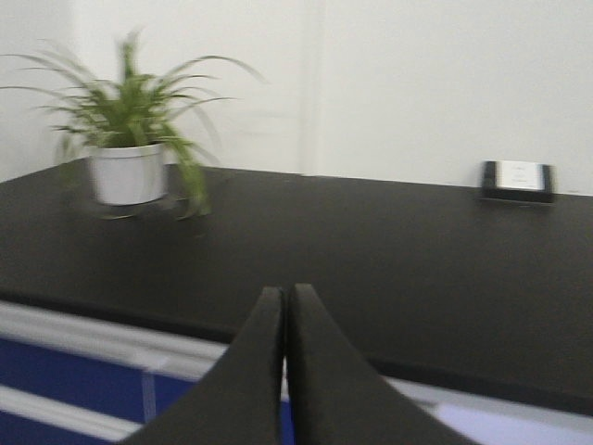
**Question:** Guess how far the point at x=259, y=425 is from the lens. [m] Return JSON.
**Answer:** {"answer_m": 0.061}

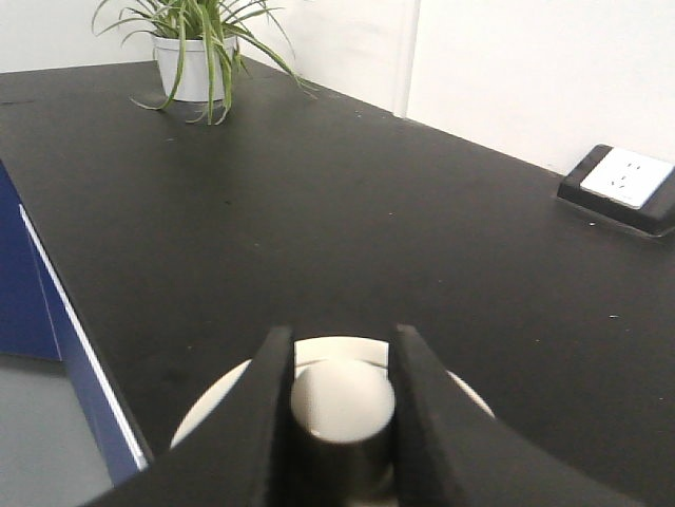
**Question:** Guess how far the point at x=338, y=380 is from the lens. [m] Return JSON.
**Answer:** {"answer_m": 0.106}

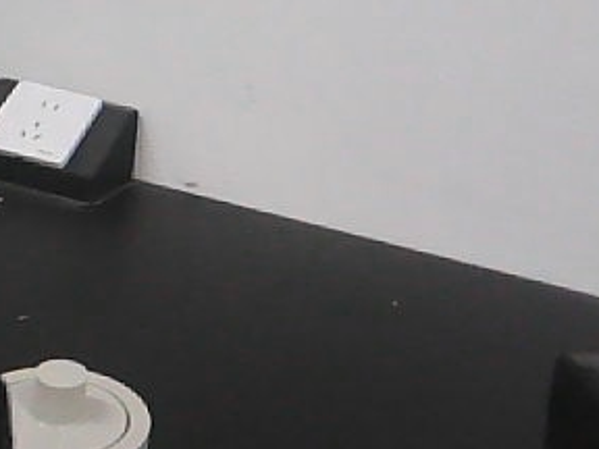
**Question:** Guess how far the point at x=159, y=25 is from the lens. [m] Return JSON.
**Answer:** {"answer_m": 0.929}

